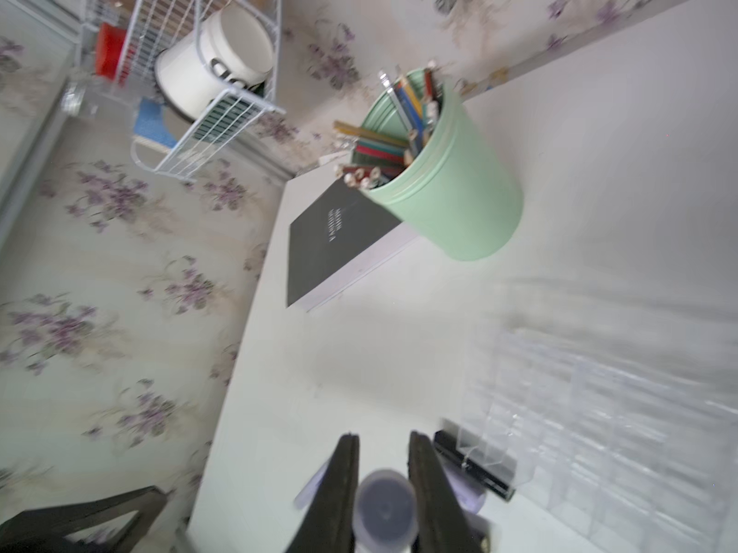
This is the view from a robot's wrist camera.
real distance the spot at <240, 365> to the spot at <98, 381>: 23 cm.
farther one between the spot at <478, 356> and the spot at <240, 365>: The spot at <240, 365>.
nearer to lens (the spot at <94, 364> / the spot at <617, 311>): The spot at <617, 311>.
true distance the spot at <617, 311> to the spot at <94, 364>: 76 cm.
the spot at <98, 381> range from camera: 56 cm.
